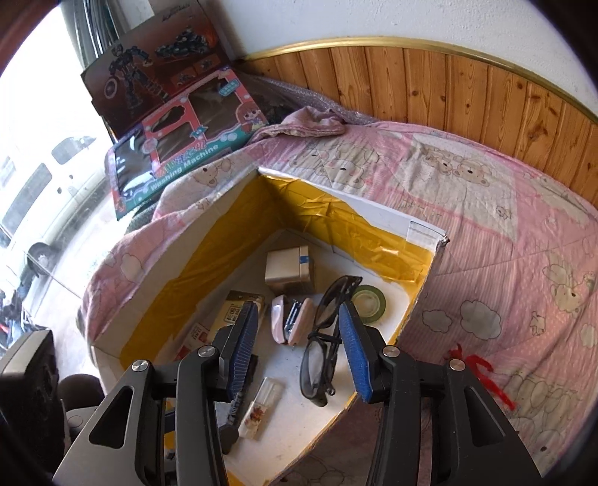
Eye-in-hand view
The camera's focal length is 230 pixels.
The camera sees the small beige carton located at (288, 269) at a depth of 26cm.
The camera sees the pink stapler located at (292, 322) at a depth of 25cm.
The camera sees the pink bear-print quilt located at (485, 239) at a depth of 26cm.
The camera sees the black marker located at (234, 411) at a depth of 21cm.
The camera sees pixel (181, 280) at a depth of 25cm.
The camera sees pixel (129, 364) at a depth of 21cm.
